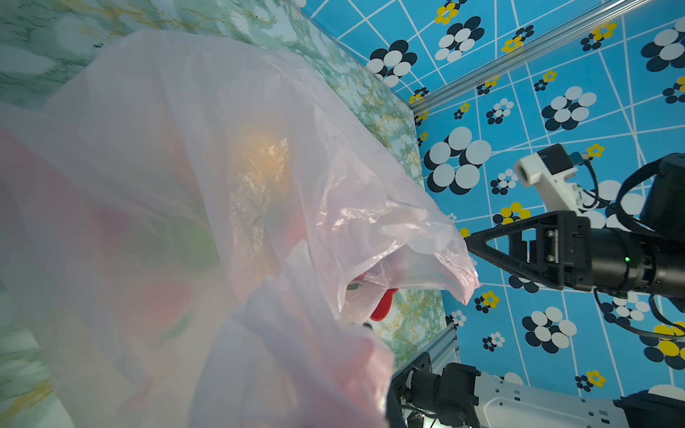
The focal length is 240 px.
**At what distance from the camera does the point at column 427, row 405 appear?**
Somewhere near 48.1 cm.

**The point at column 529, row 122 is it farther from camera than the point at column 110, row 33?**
yes

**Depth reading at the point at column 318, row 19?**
That's 56.5 cm.

